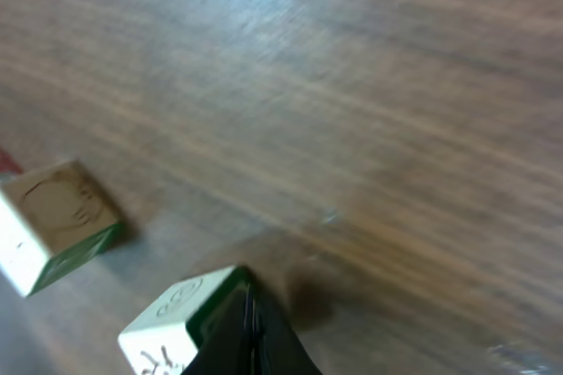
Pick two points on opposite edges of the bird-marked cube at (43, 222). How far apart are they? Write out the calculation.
True span ≈ 3.7 cm
Opposite edges: (14, 177), (74, 268)
Span in the image = √((74 − 14)² + (268 − 177)²) = 109 px
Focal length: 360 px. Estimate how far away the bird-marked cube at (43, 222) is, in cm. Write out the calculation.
Depth = focal length × true span ÷ span in the image = 360 × 3.7 ÷ 109 = 12.2 cm
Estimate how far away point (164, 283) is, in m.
0.13
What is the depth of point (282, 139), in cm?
9.5
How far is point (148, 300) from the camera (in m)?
0.14
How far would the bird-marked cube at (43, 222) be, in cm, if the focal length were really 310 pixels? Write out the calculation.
Depth = focal length × true span ÷ span in the image = 310 × 3.7 ÷ 109 = 10.5 cm
